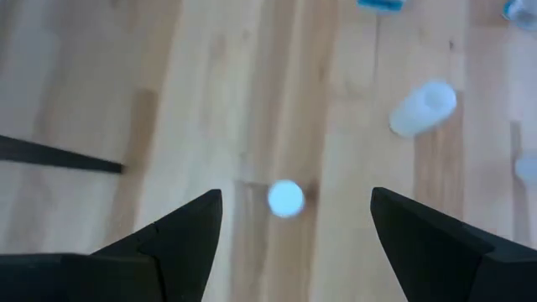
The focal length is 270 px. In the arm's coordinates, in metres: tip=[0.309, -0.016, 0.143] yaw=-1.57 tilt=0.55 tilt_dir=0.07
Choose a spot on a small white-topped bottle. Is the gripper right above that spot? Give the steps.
Small white-topped bottle: at (286, 199)
Going straight down, the gripper lands at: (291, 205)
Error right in the image ≈ -0.003 m
Error up in the image ≈ 0.004 m
Image right, in the arm's axes = (cos(yaw), sin(yaw)) = (cos(-1.57), sin(-1.57)) = (0.001, -1.000)
Image up, in the arm's axes = (-sin(yaw), cos(yaw)) = (1.000, 0.001)
Move = error right × image right + error up × image up = -0.003 × (0.001, -1.000) + 0.004 × (1.000, 0.001) = (0.004, 0.003) m
New position = tip + move = (0.309, -0.016) + (0.004, 0.003) = (0.313, -0.013) m
Length of the move = √(0.004² + 0.003²) = 0.005 m
Lined up (within 0.02 m)? 0.005 < 0.02, so yes
